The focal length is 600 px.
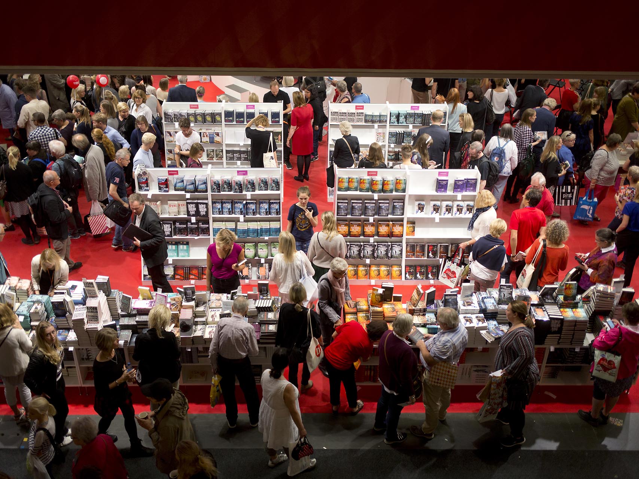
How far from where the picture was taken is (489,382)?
567 centimetres

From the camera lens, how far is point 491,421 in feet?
20.4

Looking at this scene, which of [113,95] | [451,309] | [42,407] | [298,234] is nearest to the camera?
[42,407]

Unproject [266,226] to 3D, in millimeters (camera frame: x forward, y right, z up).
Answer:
(8381, -744, 175)

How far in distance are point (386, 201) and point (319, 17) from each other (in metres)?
6.63

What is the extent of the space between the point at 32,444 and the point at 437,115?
756 cm

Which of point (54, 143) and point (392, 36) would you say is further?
point (54, 143)

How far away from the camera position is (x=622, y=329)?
18.5ft

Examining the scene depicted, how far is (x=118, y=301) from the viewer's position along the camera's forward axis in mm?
6378

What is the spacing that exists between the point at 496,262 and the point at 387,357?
2.44m

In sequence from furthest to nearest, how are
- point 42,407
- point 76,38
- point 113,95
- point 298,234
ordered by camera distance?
point 113,95 > point 298,234 > point 42,407 > point 76,38

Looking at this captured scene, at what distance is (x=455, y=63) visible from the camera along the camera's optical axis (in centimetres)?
188

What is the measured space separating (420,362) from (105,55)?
4.93 m

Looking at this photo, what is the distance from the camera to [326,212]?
7045mm

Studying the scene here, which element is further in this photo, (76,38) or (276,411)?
(276,411)

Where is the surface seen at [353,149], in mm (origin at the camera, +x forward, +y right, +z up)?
(9876, 560, 1487)

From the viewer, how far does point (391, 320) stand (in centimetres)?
650

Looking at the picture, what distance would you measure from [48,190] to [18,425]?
125 inches

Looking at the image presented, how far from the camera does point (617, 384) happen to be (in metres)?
5.80

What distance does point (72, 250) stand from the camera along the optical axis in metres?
9.35

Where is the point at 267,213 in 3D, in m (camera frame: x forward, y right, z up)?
(8.34, -0.73, 0.36)

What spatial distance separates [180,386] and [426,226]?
4120 mm

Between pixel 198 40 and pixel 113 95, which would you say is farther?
pixel 113 95
